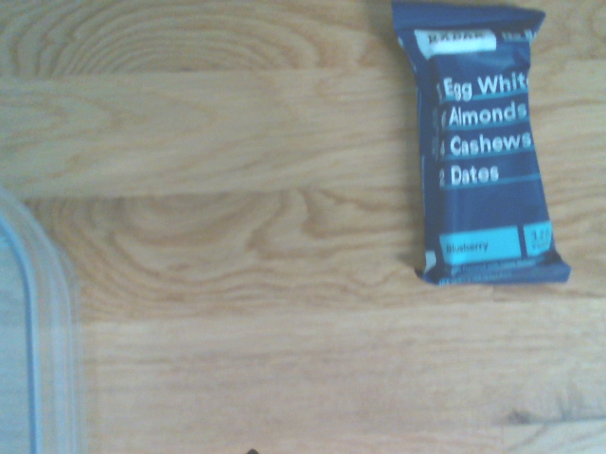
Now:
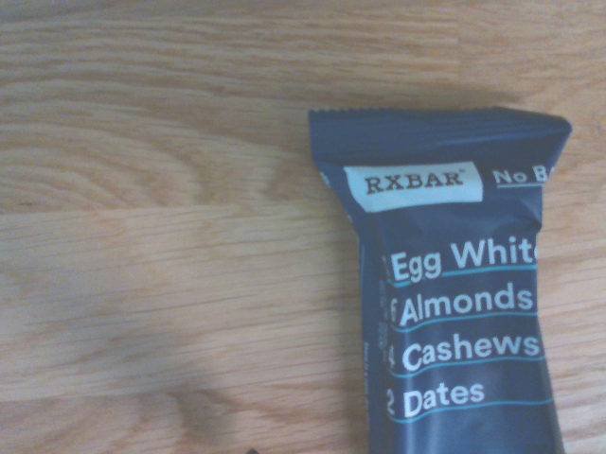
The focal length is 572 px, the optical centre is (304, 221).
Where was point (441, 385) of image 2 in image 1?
[472, 167]
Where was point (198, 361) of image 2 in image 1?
[317, 168]
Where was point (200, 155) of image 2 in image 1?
[318, 38]
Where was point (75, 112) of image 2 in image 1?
[241, 8]
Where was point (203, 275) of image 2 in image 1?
[320, 114]
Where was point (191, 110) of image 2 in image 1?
[313, 9]
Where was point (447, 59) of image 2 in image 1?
out of view
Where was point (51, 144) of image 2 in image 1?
[227, 28]
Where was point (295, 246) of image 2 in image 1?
[378, 97]
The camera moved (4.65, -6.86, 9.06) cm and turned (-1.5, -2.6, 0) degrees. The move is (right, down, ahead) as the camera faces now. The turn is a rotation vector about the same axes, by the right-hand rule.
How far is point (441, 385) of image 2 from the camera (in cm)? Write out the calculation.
Same point in image 1: (472, 167)
Lens distortion: small
Corrected for the turn = (472, 167) rotated by (1.5, 2.6, 0) degrees = (501, 151)
Disparity in y = 151 - 385 = -234 px
Pixels from centre = 151 - 221 = -70 px
Depth = (focal length * move down - pixels from centre * move ahead) / disparity = (572 * (-6.86) - (-70) * 9.06) / (-234) = (-3923.92 - (-634.2)) / (-234) = -3289.72 / (-234) = 14.1 cm
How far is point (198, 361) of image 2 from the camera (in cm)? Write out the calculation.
Same point in image 1: (317, 168)
Lens distortion: small
Corrected for the turn = (317, 168) rotated by (1.5, 2.6, 0) degrees = (343, 153)
Disparity in y = 153 - 361 = -208 px
Pixels from centre = 153 - 221 = -68 px
Depth = (focal length * move down - pixels from centre * move ahead) / disparity = (572 * (-6.86) - (-68) * 9.06) / (-208) = (-3923.92 - (-616.08)) / (-208) = -3307.84 / (-208) = 15.9 cm
